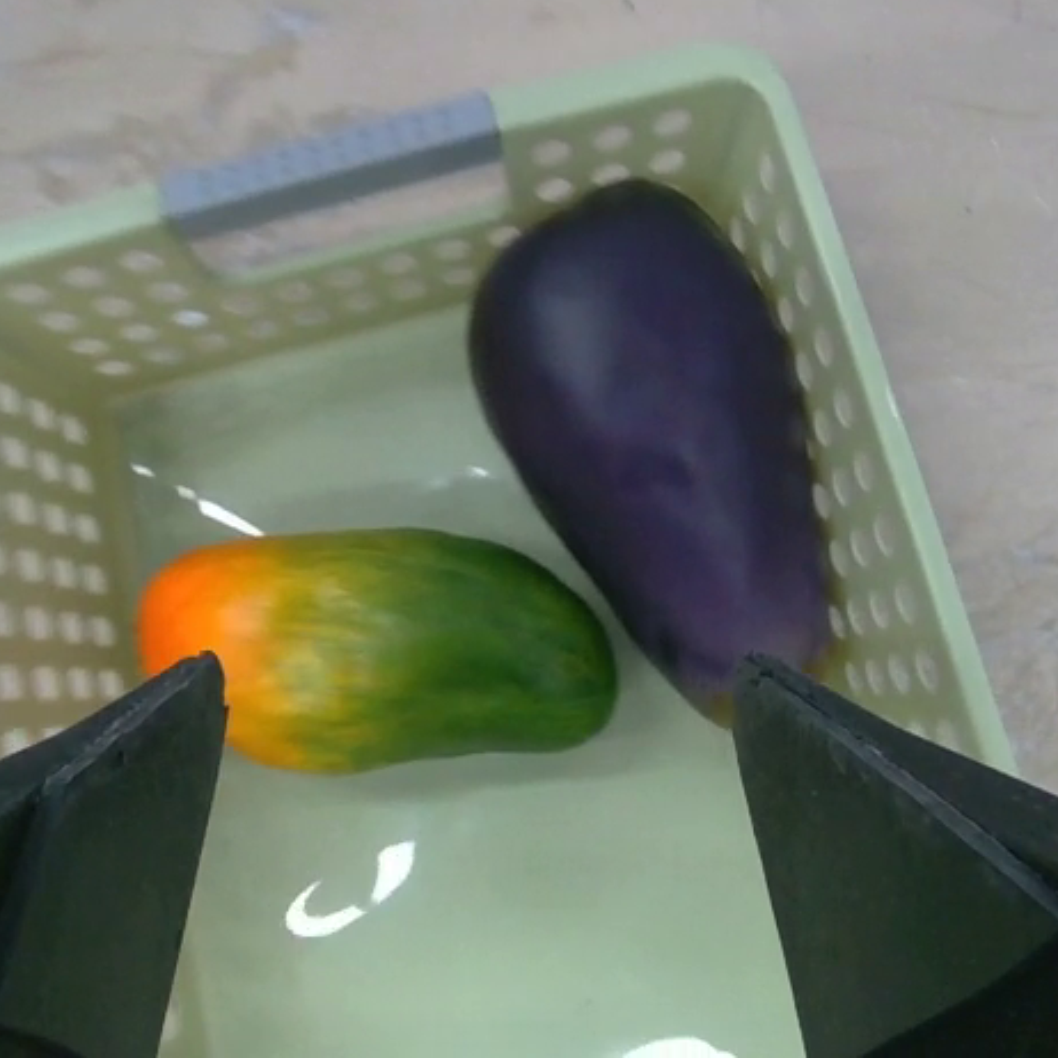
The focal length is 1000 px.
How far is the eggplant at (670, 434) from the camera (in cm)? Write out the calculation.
Real span ≈ 12.2 cm
Edge pixels: (544, 221), (806, 664)
Span in the image = √((806 - 544)² + (664 - 221)²) = 515 px
Distance from the camera = focal length × real span / span in the image = 1000 × 12.2 / 515 = 23.7 cm
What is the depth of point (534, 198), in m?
0.255
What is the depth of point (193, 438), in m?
0.303
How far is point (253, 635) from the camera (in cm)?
23.5
